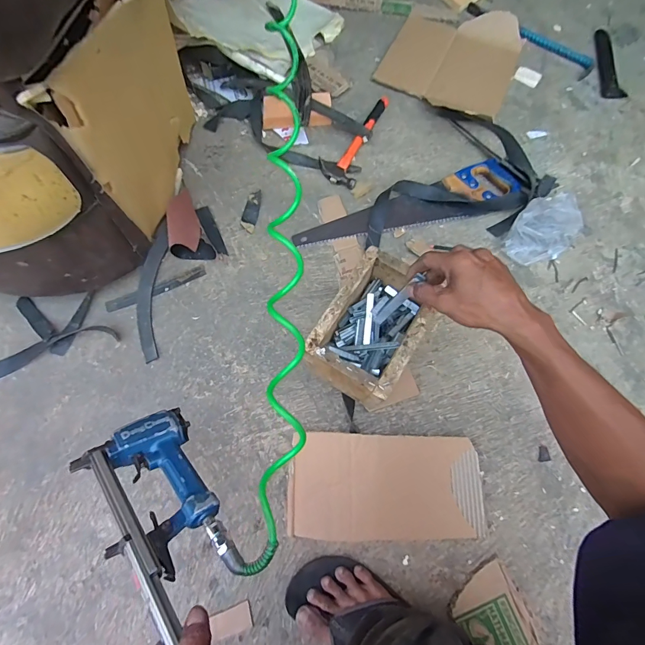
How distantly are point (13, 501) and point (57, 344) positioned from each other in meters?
0.266

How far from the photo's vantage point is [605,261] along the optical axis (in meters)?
0.757

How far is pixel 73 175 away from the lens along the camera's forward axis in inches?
19.02

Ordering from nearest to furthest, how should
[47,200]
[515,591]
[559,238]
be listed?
[47,200]
[515,591]
[559,238]

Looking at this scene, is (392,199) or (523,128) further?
(523,128)

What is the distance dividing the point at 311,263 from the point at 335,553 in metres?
0.519

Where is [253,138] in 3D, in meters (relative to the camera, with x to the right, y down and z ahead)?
(-0.158, -0.418, 0.821)

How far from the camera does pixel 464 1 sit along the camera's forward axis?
948 mm

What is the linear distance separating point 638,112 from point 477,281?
88.6 cm

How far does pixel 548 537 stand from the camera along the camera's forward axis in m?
0.603

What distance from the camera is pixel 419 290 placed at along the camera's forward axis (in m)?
0.424

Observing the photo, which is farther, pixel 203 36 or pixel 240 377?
pixel 203 36

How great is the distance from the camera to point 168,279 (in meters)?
0.714

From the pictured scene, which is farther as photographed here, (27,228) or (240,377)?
(240,377)

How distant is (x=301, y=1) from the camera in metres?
0.913

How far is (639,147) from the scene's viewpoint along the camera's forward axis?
2.723ft

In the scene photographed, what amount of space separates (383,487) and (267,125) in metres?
0.781

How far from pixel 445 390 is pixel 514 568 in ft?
0.966

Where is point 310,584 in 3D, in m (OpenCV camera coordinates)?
(-0.018, 0.401, 0.549)

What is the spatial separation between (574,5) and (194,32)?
966 millimetres

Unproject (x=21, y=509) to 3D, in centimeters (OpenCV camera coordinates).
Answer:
(-49.2, 30.6, 57.9)

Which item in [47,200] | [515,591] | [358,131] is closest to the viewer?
[47,200]

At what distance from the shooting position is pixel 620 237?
0.767 m
